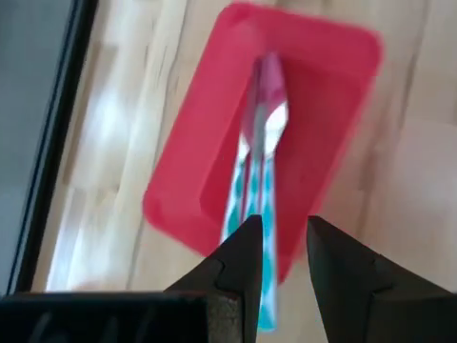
fingers to the blue-handled silverware near (256, 191) forward along the gripper's axis:
0.114 m.
lateral correction for the blue-handled silverware near (256, 191):
Left.
